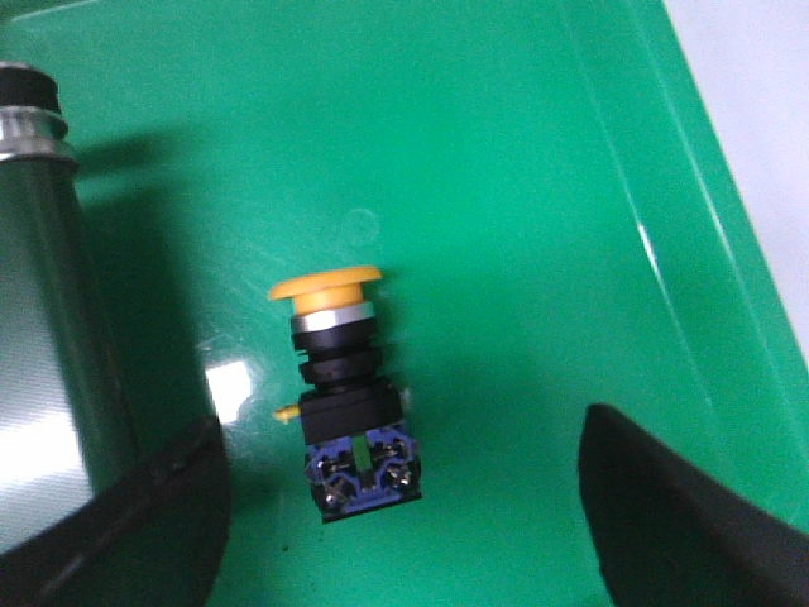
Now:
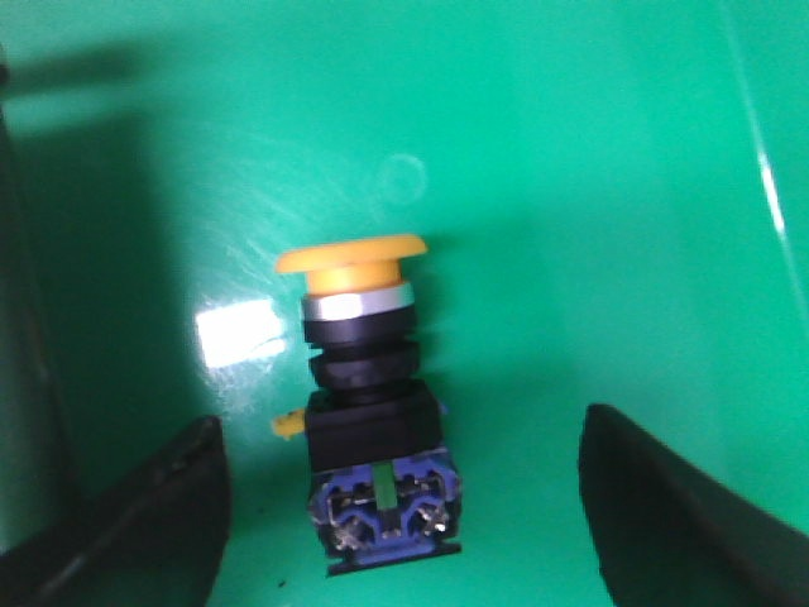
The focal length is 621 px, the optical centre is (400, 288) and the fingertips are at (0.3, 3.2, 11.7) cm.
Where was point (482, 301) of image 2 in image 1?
[427, 317]
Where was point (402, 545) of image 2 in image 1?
[377, 496]
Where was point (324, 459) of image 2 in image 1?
[314, 434]
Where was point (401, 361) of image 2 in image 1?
[368, 358]
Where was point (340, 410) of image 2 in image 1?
[325, 397]
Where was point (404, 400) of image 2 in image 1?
[372, 387]
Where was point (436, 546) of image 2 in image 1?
[403, 495]
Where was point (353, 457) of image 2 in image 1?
[336, 431]
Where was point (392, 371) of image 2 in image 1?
[362, 366]
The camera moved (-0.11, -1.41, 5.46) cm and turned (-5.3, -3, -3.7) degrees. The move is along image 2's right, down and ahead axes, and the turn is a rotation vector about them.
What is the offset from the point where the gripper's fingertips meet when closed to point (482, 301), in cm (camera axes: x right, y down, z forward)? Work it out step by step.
Same point in image 1: (427, 317)
Lens distortion: small
With the camera's turn undone = (427, 317) rotated by (5.3, 3, 3.7) degrees = (460, 262)
Shift in y = 262 − 301 = -39 px
Pixels from centre = 262 − 288 = -26 px
Depth = (focal length × move down − pixels from centre × move ahead) ÷ shift = (621 × (-1.41) − (-26) × 5.46) ÷ (-39) = (-875.61 − (-141.96)) ÷ (-39) = -733.65 ÷ (-39) = 18.8 cm
Right of the camera = (x − centre x) × depth ÷ focal length = (482 − 400) × 18.8 ÷ 621 = 2.5 cm
Down from the camera = (y − centre y) × depth ÷ focal length = (301 − 288) × 18.8 ÷ 621 = 0.4 cm
Offset = (right, down, depth) − fingertips = (2.5, 0.4, 18.8) − (0.3, 3.2, 11.7) = (2.2, -2.8, 7.1) cm
Between the fingers? no
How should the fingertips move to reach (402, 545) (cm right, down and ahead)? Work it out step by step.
Same point in image 1: (377, 496)
Lens distortion: small
With the camera's turn undone = (377, 496) rotated by (5.3, 3, 3.7) degrees = (399, 433)
Shift in y = 433 − 545 = -112 px
Pixels from centre = 433 − 288 = 145 px
Depth = (focal length × move down − pixels from centre × move ahead) ÷ shift = (621 × (-1.41) − 145 × 5.46) ÷ (-112) = (-875.61 − 791.7) ÷ (-112) = -1667.31 ÷ (-112) = 14.9 cm
Right of the camera = (x − centre x) × depth ÷ focal length = (402 − 400) × 14.9 ÷ 621 = 0.0 cm
Down from the camera = (y − centre y) × depth ÷ focal length = (545 − 288) × 14.9 ÷ 621 = 6.2 cm
Offset = (right, down, depth) − fingertips = (0.0, 6.2, 14.9) − (0.3, 3.2, 11.7) = (-0.3, 3.0, 3.2) cm
Between the fingers? no
